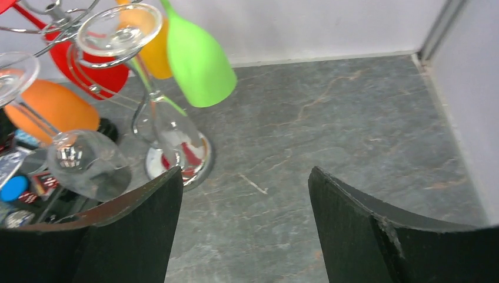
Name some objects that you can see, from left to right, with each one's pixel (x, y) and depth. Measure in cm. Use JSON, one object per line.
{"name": "blue bottle cap", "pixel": [13, 188], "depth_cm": 49.3}
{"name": "orange plastic cup", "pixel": [61, 107], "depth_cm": 32.5}
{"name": "clear wine glass", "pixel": [87, 163], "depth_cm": 27.7}
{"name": "clear wine glass", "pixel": [121, 31], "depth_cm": 21.1}
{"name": "metal glass holder rack", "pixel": [177, 141], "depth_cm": 36.3}

